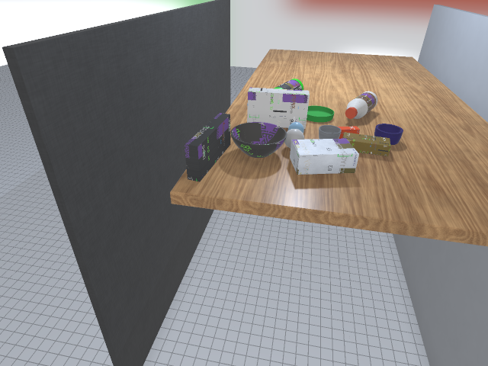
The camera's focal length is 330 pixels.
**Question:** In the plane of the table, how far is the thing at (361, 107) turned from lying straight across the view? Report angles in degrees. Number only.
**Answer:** 53

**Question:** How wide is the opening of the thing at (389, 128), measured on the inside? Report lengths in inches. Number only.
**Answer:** 2.1

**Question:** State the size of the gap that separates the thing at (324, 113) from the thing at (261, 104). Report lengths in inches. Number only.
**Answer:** 1.0

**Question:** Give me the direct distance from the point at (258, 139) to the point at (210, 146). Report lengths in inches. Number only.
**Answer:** 6.3

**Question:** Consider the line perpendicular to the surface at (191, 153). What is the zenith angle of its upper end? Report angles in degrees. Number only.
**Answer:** 90

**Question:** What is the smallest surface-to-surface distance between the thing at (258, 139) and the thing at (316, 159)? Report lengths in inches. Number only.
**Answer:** 0.5

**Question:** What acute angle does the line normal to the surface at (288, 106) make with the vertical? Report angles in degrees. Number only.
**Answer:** 90

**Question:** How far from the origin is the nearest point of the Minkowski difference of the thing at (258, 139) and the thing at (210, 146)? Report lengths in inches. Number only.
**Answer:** 0.4

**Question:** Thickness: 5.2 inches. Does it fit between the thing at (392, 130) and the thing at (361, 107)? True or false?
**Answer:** false

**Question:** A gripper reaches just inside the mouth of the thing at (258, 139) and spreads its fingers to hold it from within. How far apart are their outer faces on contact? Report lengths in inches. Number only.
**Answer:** 4.8

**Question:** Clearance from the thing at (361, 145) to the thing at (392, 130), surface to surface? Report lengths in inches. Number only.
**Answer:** 0.6

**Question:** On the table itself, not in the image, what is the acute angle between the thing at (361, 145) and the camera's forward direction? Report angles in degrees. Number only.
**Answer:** 73

